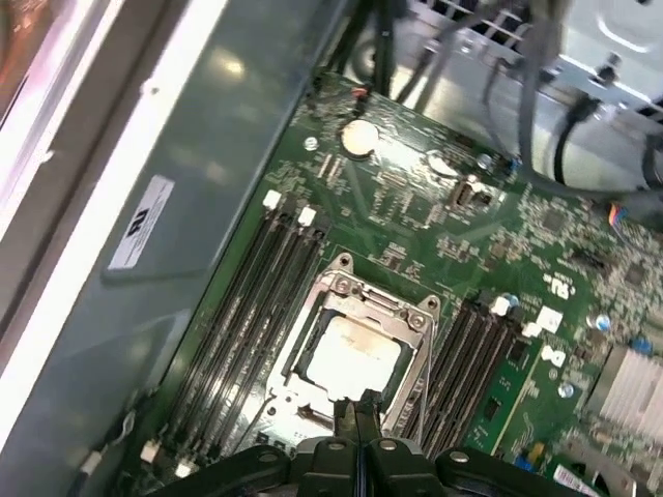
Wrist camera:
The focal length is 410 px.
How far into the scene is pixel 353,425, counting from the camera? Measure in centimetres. Depth: 12.9 centimetres.
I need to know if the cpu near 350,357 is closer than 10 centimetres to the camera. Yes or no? No.
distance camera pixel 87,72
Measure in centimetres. Looks like 8.1 centimetres.
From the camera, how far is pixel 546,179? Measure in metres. 0.231 metres from the camera.
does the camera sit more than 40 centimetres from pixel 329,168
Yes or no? No.
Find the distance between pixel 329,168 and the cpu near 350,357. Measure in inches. 4.2 inches or so.
